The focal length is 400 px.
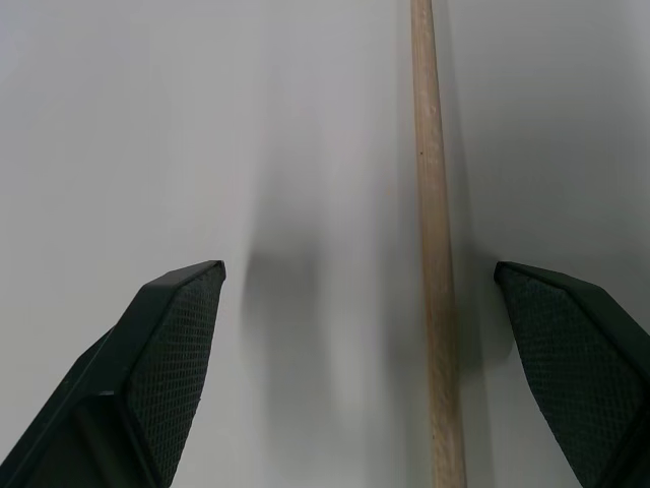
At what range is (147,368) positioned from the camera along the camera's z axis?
6.1 cm

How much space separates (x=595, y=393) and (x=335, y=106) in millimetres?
97

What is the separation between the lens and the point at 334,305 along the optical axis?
10.6 centimetres

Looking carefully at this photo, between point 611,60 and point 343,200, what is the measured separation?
0.270 feet

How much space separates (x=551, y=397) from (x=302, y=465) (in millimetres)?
59

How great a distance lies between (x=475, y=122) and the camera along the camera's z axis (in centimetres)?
10.9

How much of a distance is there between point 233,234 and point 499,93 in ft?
0.278

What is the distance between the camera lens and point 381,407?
9.7cm

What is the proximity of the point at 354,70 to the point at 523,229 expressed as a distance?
0.068m

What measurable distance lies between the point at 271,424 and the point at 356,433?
0.022 metres

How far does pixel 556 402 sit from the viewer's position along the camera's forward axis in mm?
75

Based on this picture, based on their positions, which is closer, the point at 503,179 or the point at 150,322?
the point at 150,322

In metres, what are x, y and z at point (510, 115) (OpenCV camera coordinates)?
(0.050, -0.035, 0.108)

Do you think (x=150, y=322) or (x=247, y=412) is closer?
(x=150, y=322)

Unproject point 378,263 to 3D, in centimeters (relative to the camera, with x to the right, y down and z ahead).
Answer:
(1.4, 0.5, 10.6)

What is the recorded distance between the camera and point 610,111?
10.5cm

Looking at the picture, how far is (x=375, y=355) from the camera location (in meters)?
0.100

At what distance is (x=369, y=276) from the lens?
0.105m

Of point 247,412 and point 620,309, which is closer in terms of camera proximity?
point 620,309

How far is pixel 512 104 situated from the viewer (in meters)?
0.108

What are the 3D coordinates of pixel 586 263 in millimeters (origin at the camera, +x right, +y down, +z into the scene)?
(63, 4, 96)
